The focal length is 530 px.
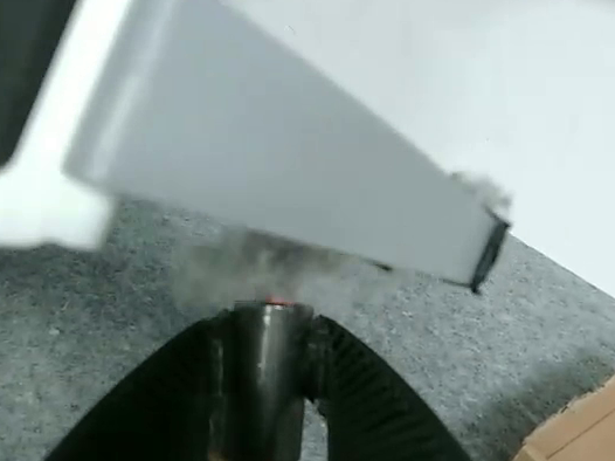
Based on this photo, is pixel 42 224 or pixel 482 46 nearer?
pixel 42 224

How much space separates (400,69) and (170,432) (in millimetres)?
508

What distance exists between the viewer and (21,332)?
0.928 ft

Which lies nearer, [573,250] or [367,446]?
[367,446]

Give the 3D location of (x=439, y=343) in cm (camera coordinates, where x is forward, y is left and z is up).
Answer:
(35.1, -8.7, -7.5)

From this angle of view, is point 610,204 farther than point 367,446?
Yes

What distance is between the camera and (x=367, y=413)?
0.10 meters

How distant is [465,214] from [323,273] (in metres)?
0.30

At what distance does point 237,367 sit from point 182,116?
0.07 metres

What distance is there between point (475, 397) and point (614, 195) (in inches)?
8.68

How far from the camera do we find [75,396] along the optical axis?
0.852 ft

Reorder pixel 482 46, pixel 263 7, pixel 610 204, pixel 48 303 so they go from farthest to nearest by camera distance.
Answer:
pixel 263 7 → pixel 482 46 → pixel 610 204 → pixel 48 303

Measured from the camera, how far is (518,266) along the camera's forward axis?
1.490 ft

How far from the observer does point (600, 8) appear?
39.9cm

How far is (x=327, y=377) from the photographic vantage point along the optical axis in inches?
4.41

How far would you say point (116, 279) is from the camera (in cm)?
33.2

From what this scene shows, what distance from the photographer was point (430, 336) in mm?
355

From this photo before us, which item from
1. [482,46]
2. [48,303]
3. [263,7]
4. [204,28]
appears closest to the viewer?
[204,28]

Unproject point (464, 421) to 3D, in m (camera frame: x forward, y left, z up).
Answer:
(0.303, -0.089, -0.108)

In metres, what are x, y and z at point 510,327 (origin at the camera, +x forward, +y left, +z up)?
(0.384, -0.146, -0.069)

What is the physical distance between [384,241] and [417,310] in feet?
1.03

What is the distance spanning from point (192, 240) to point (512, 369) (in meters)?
0.23

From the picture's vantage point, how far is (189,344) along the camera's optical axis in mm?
111
